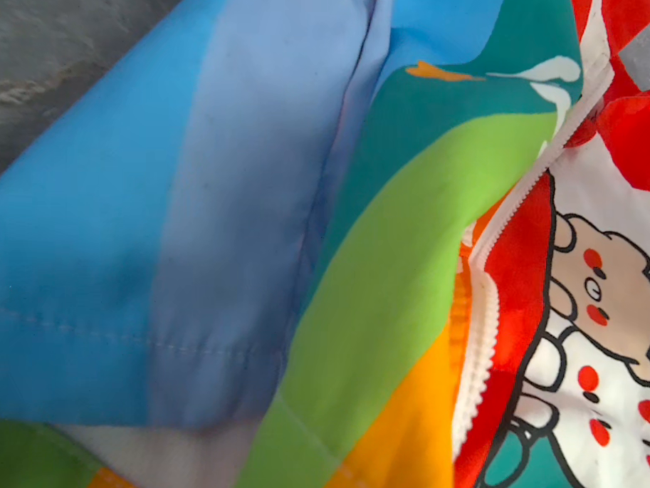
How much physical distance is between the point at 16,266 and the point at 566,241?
0.22 metres

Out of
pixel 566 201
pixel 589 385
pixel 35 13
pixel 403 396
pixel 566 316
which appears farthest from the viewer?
pixel 566 201

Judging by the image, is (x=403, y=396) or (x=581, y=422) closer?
(x=403, y=396)

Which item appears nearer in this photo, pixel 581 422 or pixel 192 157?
pixel 192 157

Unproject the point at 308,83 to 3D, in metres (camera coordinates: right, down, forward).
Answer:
(-0.003, -0.042, 0.146)

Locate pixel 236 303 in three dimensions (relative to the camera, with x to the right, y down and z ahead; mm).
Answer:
(-22, 15, 134)

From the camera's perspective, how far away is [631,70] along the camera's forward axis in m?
0.45

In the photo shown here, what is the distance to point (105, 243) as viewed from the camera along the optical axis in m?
0.12

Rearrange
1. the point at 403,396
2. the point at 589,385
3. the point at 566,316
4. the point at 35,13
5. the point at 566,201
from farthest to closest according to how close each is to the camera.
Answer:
the point at 566,201
the point at 566,316
the point at 589,385
the point at 35,13
the point at 403,396

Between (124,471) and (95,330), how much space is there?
0.119 feet

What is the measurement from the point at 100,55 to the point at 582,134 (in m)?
0.25

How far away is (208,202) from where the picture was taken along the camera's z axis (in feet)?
0.43

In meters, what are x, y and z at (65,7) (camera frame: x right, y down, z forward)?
(-0.066, -0.058, 0.154)

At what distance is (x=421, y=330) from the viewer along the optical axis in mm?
78

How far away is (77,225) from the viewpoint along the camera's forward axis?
118 millimetres

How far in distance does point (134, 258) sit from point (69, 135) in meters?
0.03

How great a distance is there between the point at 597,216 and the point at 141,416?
0.788 feet

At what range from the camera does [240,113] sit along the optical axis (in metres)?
0.14

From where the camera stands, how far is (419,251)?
0.283ft

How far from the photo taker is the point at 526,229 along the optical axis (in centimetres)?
21.9

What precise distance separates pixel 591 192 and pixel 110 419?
0.26 metres

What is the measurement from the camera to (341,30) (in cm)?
15.4

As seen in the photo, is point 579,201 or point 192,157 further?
point 579,201
